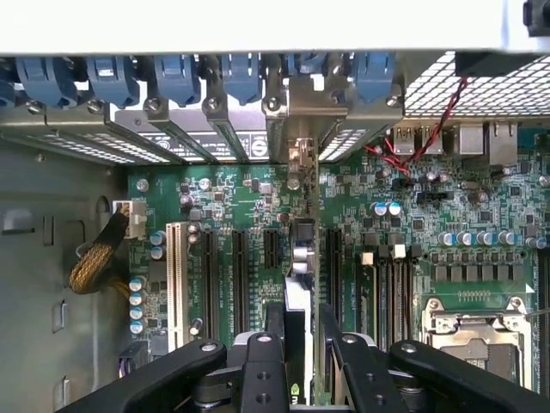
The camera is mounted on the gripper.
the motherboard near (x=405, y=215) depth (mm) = 224
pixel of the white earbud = can't see any white earbud
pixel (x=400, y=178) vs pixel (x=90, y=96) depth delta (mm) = 98
